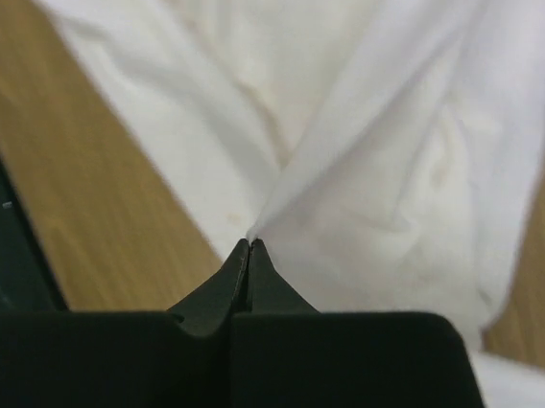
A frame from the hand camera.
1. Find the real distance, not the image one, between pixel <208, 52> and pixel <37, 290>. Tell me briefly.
About 23.1 cm.
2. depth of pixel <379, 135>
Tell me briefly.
Approximately 21.9 cm.
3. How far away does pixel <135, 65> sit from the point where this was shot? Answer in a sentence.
It's about 23.1 cm away.
